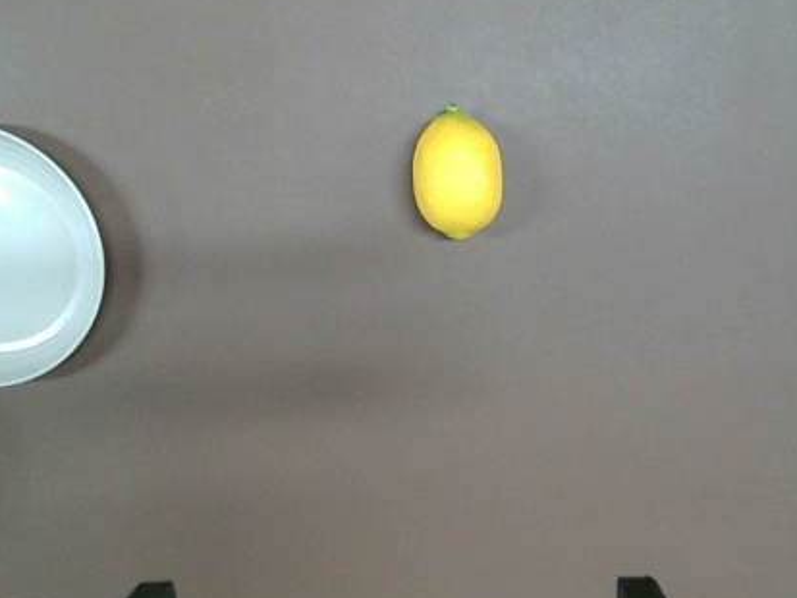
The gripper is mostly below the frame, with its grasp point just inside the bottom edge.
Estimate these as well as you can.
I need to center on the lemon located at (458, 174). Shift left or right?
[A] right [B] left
A
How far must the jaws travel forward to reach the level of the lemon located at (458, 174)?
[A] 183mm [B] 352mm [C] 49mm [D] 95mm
B
